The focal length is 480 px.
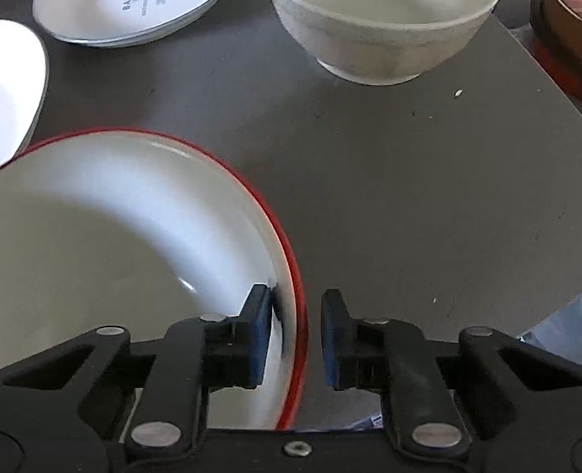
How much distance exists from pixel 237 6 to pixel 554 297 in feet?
1.003

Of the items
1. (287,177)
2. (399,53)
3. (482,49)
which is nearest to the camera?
(399,53)

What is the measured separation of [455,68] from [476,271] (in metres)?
0.151

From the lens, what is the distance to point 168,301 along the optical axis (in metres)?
0.194

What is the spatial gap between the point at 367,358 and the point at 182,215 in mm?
104

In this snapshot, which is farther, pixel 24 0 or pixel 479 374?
pixel 24 0

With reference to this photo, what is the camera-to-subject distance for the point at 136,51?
1.055 feet

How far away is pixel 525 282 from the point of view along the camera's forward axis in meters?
0.243

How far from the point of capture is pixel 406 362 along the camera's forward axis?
0.080 m

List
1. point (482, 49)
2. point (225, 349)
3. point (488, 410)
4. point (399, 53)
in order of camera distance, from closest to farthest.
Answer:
point (488, 410), point (225, 349), point (399, 53), point (482, 49)

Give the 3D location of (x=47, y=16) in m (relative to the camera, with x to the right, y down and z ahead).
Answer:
(-0.194, -0.167, 0.308)

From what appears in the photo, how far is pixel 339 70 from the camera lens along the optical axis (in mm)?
298

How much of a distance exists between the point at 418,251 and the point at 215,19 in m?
0.230

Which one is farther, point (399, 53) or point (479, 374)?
point (399, 53)

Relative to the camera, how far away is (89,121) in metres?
0.296

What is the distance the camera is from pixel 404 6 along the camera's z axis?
0.321m

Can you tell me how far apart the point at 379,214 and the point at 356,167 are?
3.3cm

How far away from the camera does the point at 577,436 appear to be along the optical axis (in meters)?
0.052

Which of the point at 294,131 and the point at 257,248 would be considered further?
the point at 294,131

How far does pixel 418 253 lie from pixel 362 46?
11.7cm

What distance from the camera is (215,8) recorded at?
0.339 meters

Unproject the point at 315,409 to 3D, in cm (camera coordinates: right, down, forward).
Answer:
(1.2, 8.5, 22.1)

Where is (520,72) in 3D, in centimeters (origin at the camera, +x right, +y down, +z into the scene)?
(17.0, -11.8, 30.6)
